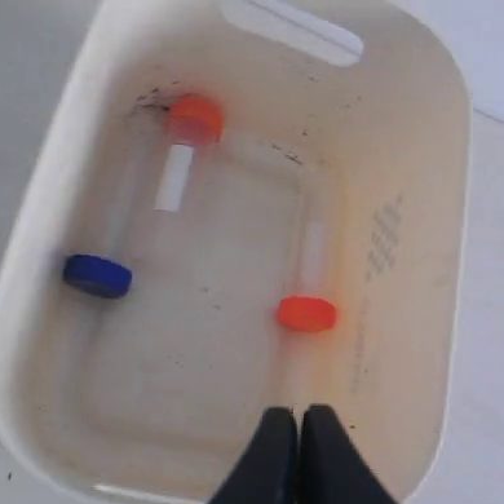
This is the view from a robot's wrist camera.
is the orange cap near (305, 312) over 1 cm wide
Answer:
yes
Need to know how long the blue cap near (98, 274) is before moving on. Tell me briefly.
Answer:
3.5 cm end to end.
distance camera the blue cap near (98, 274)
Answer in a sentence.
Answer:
That's 33.9 cm.
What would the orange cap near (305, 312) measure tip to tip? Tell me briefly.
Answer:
Maybe 3.7 cm.
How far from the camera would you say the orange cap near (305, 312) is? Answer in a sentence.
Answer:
The depth is 37.6 cm.
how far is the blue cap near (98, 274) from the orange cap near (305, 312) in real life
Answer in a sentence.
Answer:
It comes to 11.8 cm.
